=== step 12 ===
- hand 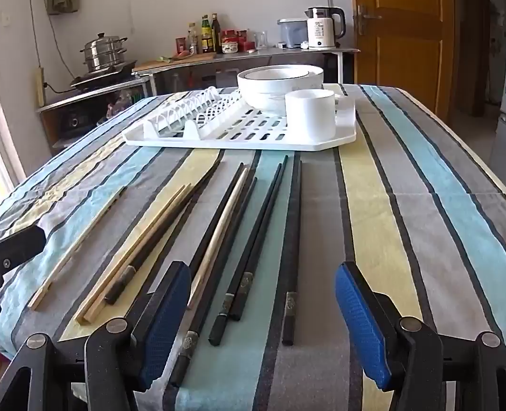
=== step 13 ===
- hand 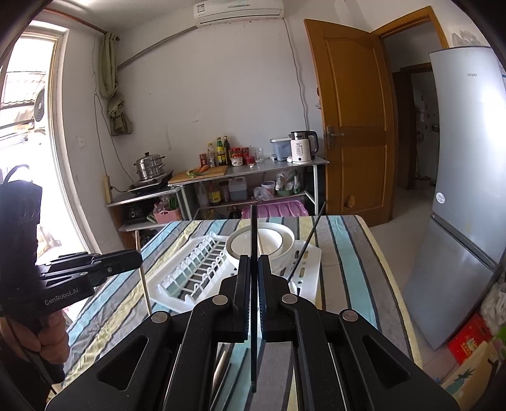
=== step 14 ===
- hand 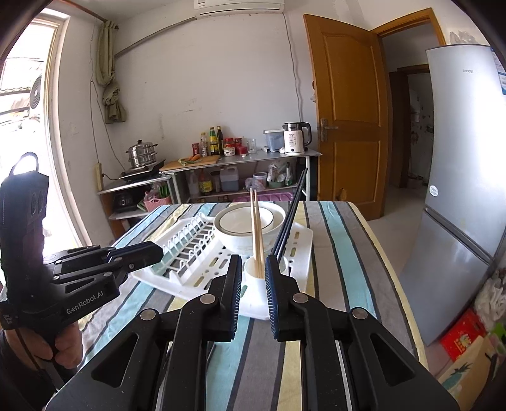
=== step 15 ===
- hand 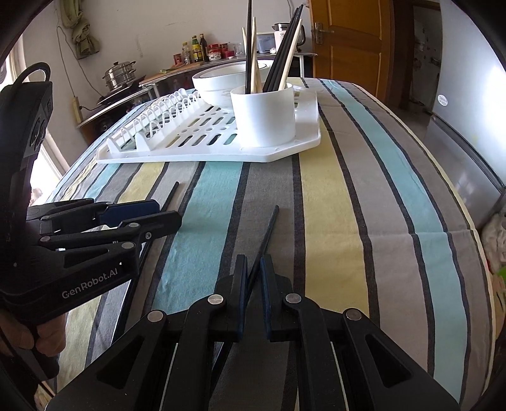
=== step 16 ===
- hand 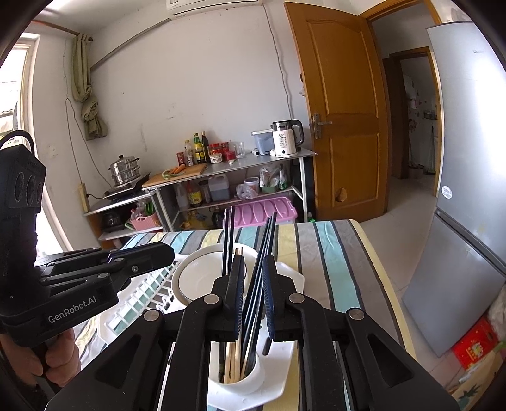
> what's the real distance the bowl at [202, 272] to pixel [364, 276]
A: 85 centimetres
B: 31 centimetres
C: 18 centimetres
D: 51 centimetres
B
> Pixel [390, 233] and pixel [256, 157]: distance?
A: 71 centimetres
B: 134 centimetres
B
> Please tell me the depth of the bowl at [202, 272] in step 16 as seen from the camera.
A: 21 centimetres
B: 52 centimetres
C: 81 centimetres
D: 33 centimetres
D
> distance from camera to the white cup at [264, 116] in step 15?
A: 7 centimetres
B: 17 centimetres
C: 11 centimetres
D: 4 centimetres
B
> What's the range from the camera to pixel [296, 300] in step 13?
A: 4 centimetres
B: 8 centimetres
B
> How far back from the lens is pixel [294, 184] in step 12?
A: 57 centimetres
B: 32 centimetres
B
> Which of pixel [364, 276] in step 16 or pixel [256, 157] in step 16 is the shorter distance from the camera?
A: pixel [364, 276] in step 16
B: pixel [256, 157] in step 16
A
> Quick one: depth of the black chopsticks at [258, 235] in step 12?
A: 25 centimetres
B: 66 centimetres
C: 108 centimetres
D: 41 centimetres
A
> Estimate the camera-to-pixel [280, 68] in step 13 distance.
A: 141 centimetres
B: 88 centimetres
A
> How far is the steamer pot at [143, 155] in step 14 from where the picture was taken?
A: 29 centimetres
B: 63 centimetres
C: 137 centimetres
C
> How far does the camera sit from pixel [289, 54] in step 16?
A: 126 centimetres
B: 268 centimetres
A
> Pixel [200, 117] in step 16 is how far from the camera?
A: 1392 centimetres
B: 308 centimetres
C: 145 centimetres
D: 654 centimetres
C
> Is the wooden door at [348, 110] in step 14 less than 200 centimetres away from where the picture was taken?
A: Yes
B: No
A
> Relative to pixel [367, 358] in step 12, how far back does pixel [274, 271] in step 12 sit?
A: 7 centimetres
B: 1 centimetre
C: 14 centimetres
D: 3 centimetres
C
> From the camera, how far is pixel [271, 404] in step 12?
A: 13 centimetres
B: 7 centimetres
A
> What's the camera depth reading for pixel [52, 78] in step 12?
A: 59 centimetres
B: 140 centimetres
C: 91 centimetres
B
